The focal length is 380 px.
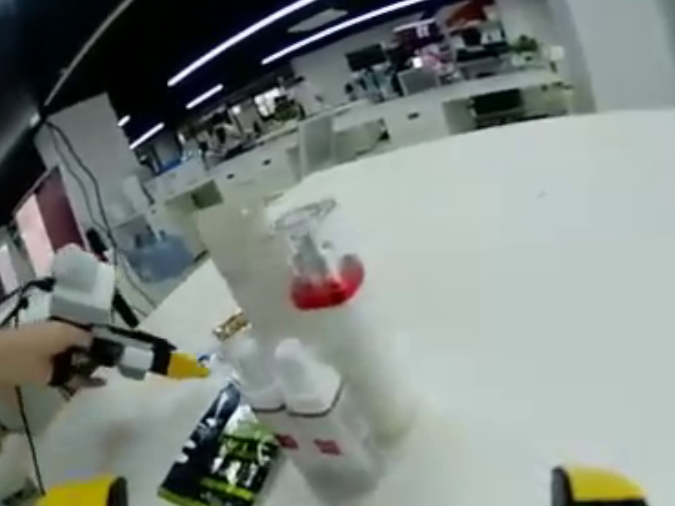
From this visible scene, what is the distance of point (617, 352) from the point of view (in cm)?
22.2

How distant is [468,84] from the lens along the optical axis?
105.14 inches

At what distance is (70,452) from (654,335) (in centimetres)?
66.0

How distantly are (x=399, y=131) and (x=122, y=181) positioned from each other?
3.41m

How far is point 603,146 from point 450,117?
1827mm

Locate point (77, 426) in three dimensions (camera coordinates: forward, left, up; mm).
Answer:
(419, 384, -238)

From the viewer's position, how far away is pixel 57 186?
62.5cm

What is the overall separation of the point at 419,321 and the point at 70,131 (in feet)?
16.11

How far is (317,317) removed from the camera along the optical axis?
210mm

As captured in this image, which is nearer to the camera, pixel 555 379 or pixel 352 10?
pixel 555 379

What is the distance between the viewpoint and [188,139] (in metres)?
5.21

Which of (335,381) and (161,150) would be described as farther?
(161,150)

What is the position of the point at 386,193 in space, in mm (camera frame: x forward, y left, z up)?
(764, -98, 121)

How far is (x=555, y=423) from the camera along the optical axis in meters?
0.20

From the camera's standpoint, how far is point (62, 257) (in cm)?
30.5

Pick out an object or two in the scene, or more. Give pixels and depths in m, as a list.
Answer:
- red-collared bottle [328,301]: 0.204 m
- tall white tube [248,266]: 0.228 m
- green packet [222,459]: 0.277 m

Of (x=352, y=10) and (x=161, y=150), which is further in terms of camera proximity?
(x=161, y=150)

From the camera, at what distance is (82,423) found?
0.42 meters
